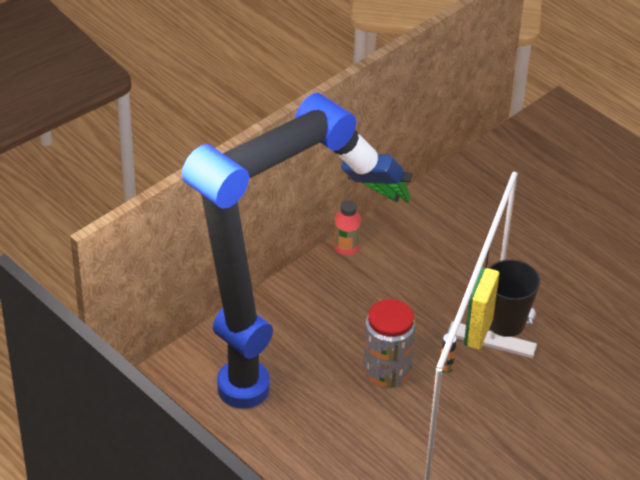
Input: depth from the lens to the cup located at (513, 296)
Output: about 3.04 metres
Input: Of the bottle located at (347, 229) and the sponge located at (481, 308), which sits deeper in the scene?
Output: the bottle
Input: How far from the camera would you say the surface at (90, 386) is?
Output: about 2.79 metres
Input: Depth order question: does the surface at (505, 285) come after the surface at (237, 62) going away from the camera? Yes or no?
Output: no
